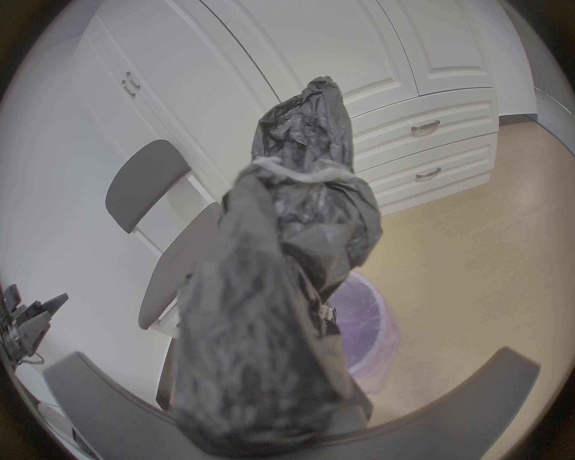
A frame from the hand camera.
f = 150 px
What depth would a depth sensor at the camera report for the spot at column 401, row 142?
40 centimetres
From where this photo was taken, how far away is the spot at column 182, row 215?
78 centimetres
Depth to the spot at column 169, row 280, please.
32 centimetres
Could you tell me how far apart the spot at column 182, row 215 and the spot at column 385, row 294 really are?
102 centimetres
28 centimetres — is the spot at column 400, row 162 closer than that to the camera? Write 1 for yes and 0 for no.
0
What is the true 3D distance from the spot at column 401, row 142 to the spot at column 150, row 258?
134 centimetres
Tell me the distance from the camera to the spot at column 385, row 294.
44 centimetres
What's the camera's distance to the spot at column 150, row 258?
75 centimetres
